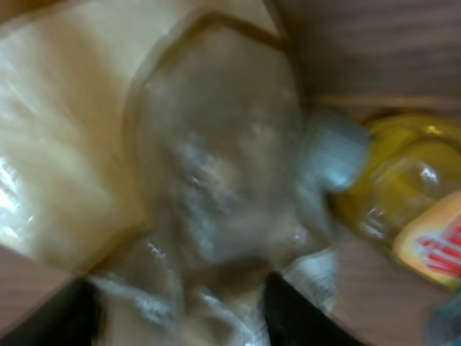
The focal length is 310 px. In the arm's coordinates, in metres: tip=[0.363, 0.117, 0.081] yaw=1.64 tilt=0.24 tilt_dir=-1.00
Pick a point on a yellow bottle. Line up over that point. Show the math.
Yellow bottle: at (418, 205)
Where the gripper would land: (223, 154)
Offset right in the picture ≈ 0.076 m
Offset up in the picture ≈ 0.010 m, after correcting for the viewing angle (in raw pixels, the point is below the landing spot)
Picture right, in the arm's axes = (cos(yaw), sin(yaw)) = (cos(1.64), sin(1.64)) = (-0.069, 0.998)
Picture up, in the arm's axes = (-sin(yaw), cos(yaw)) = (-0.998, -0.069)
Move = offset right × picture right + offset up × picture up = 0.076 × (-0.069, 0.998) + 0.010 × (-0.998, -0.069) = (-0.015, 0.075) m
Goal = tip + move = (0.363, 0.117) + (-0.015, 0.075) = (0.348, 0.192) m
Length of the move = √((-0.015)² + 0.075²) = 0.076 m
Lined up before moving (within 0.02 m)? 0.076 ≥ 0.02, so no
